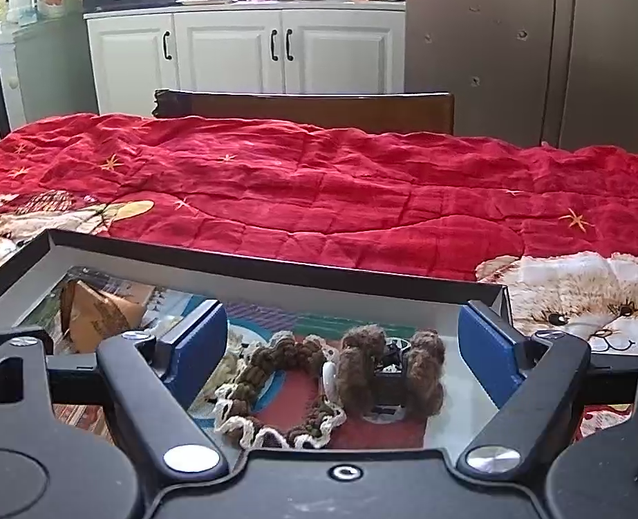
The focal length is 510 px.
From the viewpoint of this photo, pixel x=621, y=299 is 308 millimetres away.
Seen from the camera, pixel x=585, y=116 lies at a depth of 1204 millimetres.
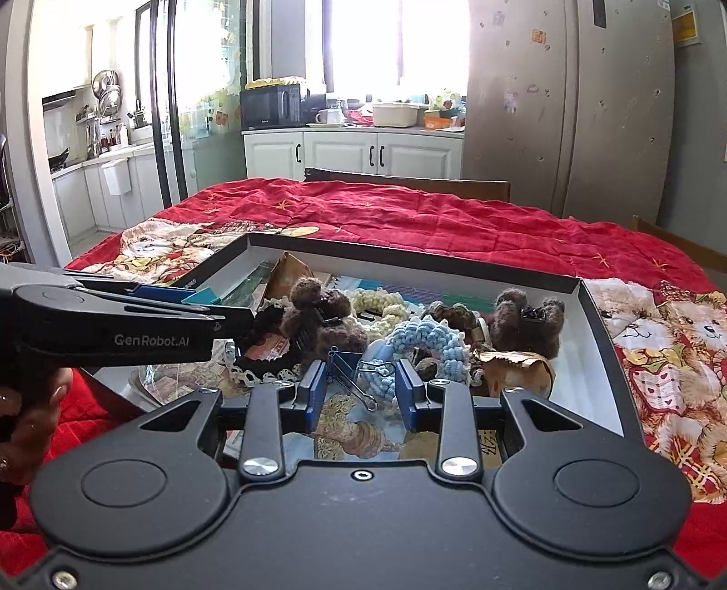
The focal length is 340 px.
From the viewpoint of this photo, pixel x=440, y=202 is 515 millimetres away.
Seen from the camera, pixel x=385, y=41 lies at a depth of 1755 millimetres.
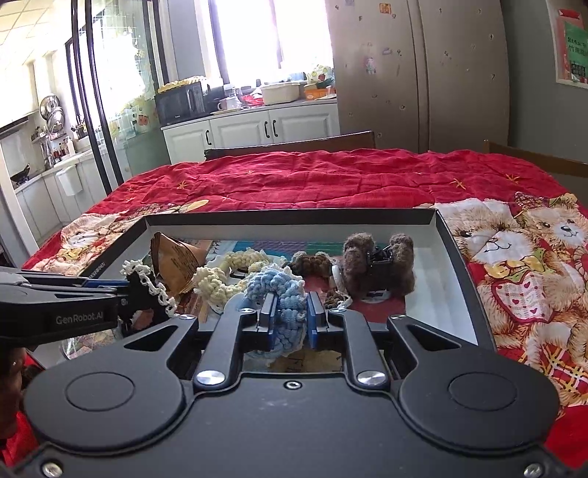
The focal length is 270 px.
From the viewpoint of this photo, pixel x=316, y=48 is 1708 millimetres away.
Seen from the camera, pixel x=149, y=389 lies at a depth of 46 millimetres.
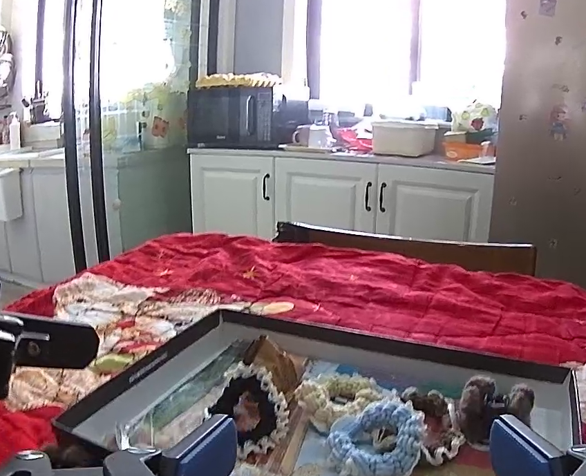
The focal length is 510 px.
From the viewpoint of this photo, pixel x=428, y=3 is 2117 millimetres away.
Seen from the camera, pixel x=294, y=122 lies at a depth of 2222 millimetres.
